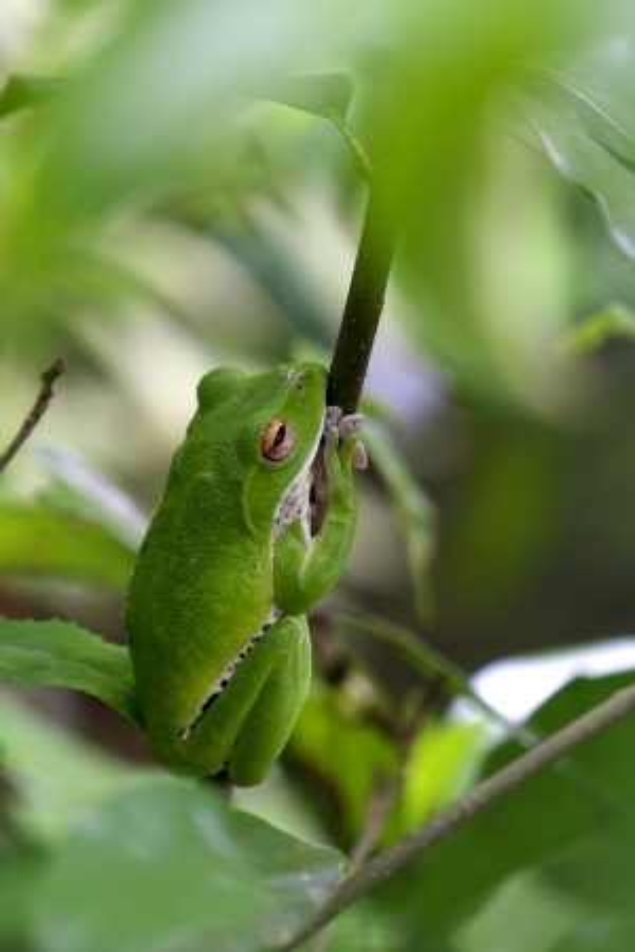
1. The length of the green tree frog at (x=240, y=570) is what?
Options: 9.3 cm | 18.1 cm | 4.8 cm
4.8 cm
2. Across, is the green tree frog at (x=240, y=570) bigger than 1 cm?
Options: No | Yes
Yes
3. Tell me the distance from the viewpoint to the green tree frog at (x=240, y=570).
Options: 19.7 cm | 28.4 cm
19.7 cm
